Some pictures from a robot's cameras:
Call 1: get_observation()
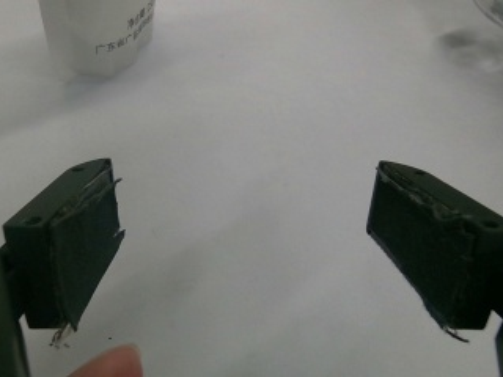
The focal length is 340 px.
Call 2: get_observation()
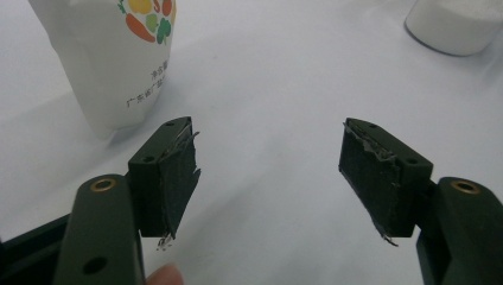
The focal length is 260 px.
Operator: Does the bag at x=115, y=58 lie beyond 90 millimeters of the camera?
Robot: Yes.
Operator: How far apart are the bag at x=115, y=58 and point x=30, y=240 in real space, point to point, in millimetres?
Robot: 92 millimeters.
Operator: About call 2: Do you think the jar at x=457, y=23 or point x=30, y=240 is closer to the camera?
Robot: Point x=30, y=240.
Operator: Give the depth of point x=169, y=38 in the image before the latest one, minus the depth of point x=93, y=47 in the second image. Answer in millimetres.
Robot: 106 millimeters.
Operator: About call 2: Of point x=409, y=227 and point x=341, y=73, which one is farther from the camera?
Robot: Point x=341, y=73.
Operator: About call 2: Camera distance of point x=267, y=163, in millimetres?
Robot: 158 millimeters.
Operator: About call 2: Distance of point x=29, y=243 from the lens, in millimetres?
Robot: 61 millimeters.
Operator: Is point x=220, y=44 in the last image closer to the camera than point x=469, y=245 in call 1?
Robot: No.
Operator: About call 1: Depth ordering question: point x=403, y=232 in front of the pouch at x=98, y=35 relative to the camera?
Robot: Yes.
